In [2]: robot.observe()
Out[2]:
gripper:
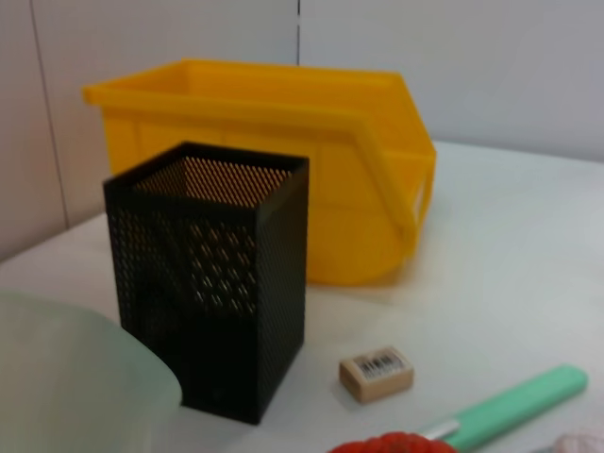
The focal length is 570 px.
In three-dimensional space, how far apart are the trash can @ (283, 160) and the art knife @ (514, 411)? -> about 160 millimeters
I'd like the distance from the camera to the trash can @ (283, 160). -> about 286 millimeters
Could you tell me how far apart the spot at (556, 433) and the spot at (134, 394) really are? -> about 189 millimeters
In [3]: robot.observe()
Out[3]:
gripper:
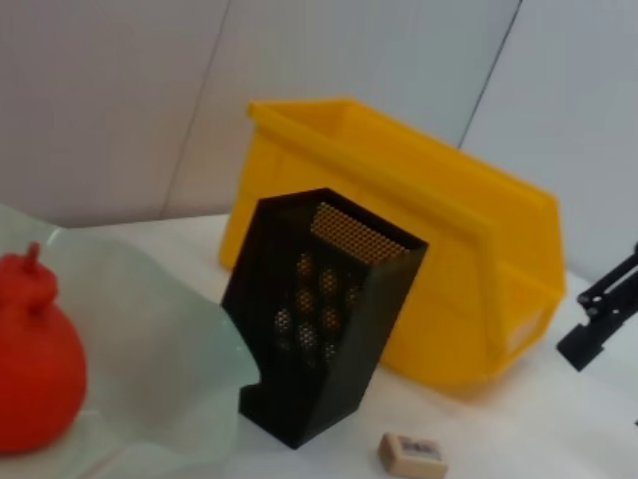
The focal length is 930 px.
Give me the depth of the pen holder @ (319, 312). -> about 461 millimeters
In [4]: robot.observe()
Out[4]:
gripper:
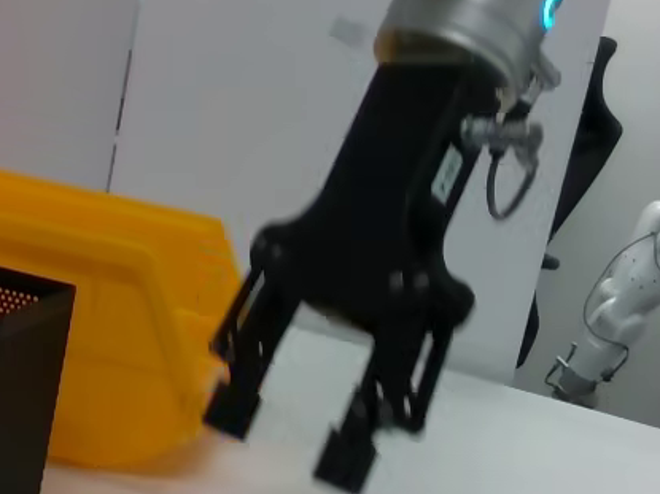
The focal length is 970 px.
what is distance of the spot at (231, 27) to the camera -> about 849 millimeters
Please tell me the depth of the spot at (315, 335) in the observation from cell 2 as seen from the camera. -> about 333 millimeters
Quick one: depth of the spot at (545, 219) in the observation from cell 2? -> about 489 millimeters
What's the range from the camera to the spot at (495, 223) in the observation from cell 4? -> about 821 millimeters
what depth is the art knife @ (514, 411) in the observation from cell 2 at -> about 265 millimeters
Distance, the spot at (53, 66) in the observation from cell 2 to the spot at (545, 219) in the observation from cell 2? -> about 410 millimeters
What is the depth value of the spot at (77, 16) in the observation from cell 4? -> about 787 millimeters
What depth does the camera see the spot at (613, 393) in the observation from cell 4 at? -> about 2457 millimeters
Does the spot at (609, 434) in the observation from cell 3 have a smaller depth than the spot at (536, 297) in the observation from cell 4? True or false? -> true
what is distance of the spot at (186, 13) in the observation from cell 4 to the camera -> about 857 millimeters
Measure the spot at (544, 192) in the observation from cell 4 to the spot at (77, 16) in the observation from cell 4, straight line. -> about 408 millimeters
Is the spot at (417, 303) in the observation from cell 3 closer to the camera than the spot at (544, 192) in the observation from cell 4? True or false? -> true
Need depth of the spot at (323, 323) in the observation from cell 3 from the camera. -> about 462 millimeters
